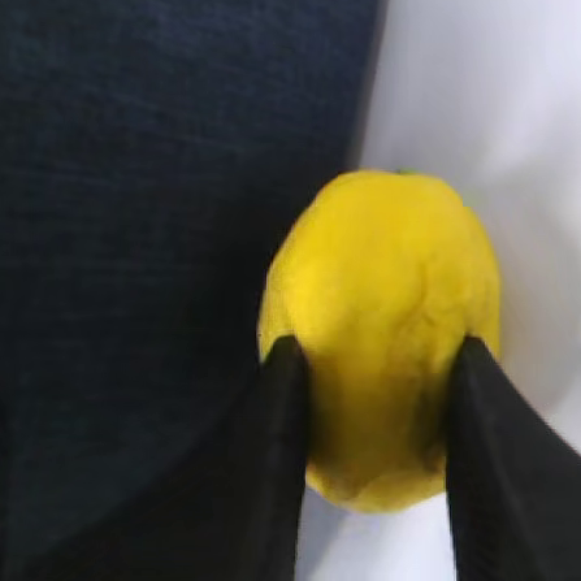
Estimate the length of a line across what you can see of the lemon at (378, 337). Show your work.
True size ≈ 6.2 cm
Endpoints: (378, 172), (378, 511)
Apparent size = 511 - 172 = 339 px
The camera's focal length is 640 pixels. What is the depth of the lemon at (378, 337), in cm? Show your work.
Depth = focal length * true size / apparent size = 640 * 6.2 / 339 = 11.7 cm
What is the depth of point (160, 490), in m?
0.07
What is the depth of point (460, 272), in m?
0.12
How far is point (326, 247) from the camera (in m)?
0.11
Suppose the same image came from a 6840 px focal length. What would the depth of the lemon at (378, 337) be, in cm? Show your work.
Depth = focal length * true size / apparent size = 6840 * 6.2 / 339 = 125.1 cm
